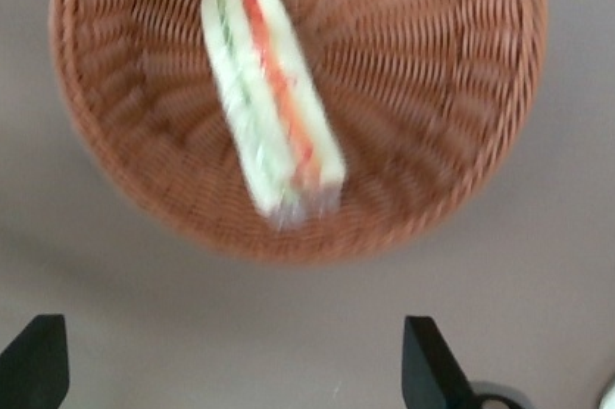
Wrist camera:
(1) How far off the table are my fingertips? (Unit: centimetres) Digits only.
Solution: 25.6
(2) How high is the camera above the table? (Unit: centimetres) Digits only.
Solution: 38.6
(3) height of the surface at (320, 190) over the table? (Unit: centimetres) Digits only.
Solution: 12.6
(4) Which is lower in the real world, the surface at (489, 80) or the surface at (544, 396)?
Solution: surface at (544, 396)
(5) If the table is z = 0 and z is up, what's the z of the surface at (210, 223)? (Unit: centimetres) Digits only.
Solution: 4.9
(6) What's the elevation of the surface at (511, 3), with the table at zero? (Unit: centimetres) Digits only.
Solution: 4.2
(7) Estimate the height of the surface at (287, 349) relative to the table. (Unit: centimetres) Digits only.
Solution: 0.0
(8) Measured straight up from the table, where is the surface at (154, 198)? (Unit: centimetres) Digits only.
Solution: 5.3
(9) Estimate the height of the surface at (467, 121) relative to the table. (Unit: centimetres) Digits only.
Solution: 2.8
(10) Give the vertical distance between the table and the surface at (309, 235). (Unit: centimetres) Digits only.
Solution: 4.2
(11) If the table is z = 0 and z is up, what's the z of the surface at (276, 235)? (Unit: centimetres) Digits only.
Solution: 4.4
